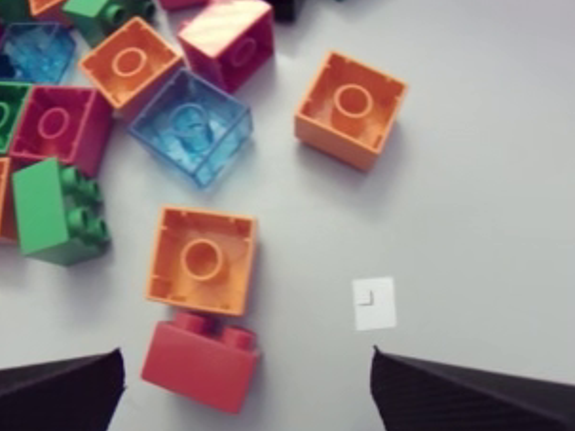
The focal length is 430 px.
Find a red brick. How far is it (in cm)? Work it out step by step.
Location: (202, 359)
Edge pixels: (150, 341), (252, 377)
Span in the image = √((252 − 150)² + (377 − 341)²) = 108 px
Actual span ≈ 3.2 cm
Depth = focal length × actual span ÷ span in the image = 430 × 3.2 ÷ 108 = 12.7 cm
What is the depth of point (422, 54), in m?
0.163
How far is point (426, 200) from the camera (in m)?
0.154
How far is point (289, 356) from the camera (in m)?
0.150
